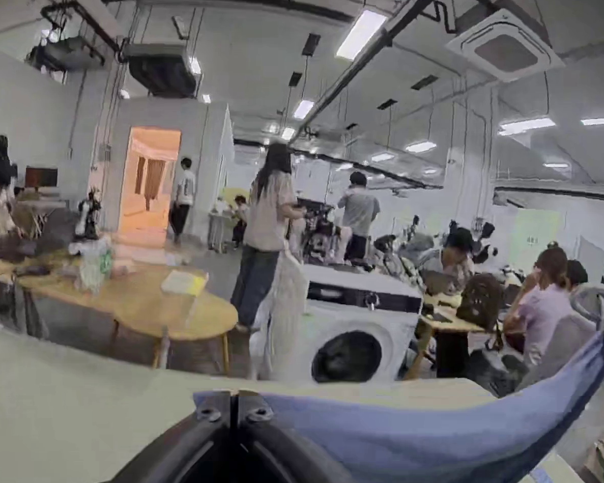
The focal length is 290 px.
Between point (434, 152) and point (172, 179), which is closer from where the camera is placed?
point (172, 179)

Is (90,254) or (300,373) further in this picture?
(300,373)

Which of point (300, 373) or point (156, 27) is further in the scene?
point (156, 27)

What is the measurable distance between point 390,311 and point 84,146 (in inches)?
224.73

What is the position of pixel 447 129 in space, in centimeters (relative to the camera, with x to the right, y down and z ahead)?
(369.4, -274.5, 642.5)

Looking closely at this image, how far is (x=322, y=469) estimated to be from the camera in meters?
0.063

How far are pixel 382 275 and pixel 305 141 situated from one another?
273.89 inches

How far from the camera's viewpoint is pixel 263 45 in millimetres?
5968

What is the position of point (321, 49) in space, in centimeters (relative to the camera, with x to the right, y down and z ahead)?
(71.3, -458.6, 611.2)

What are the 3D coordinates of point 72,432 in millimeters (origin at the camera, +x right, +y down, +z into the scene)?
(-457, 403, 375)

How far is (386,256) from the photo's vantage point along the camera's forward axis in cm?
161.2

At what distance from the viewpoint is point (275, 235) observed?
7.243ft

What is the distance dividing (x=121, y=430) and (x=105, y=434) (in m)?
0.038

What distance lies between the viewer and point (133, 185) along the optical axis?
5234 millimetres

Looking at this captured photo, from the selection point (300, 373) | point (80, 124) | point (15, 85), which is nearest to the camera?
point (300, 373)

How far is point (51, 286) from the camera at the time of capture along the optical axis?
67.8 centimetres

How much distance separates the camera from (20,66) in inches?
97.38

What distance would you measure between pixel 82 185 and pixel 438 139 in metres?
8.061

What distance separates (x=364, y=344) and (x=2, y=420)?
1354 mm

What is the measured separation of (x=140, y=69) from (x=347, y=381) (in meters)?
5.304

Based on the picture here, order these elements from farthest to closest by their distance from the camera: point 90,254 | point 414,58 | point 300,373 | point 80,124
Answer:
1. point 414,58
2. point 80,124
3. point 300,373
4. point 90,254

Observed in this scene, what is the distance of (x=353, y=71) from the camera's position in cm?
445.5

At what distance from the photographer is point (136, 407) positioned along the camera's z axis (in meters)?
0.541
